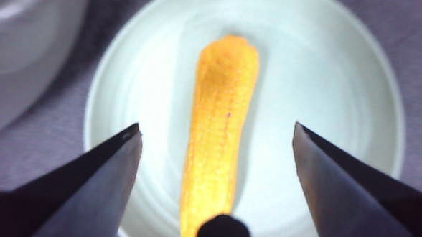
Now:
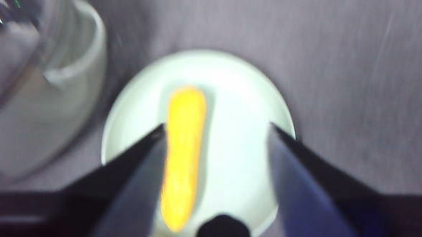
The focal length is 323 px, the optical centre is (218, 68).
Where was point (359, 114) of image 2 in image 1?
out of view
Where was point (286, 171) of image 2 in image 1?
on the gripper
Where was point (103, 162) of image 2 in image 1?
[87, 148]
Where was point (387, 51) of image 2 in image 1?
out of view
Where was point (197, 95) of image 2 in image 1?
[249, 55]
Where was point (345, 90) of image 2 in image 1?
out of view
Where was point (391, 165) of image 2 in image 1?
out of view
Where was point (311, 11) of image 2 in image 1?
out of view
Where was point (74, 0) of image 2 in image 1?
out of view
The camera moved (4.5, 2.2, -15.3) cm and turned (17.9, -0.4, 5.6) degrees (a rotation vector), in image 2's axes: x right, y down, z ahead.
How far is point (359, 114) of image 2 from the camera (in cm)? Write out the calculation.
Same point in image 1: out of view, so can't triangulate
Depth by eye ≈ 36.6 cm
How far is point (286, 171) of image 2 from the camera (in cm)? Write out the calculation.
Same point in image 1: it moves with the camera, so can't triangulate
Depth by eye ≈ 10.5 cm
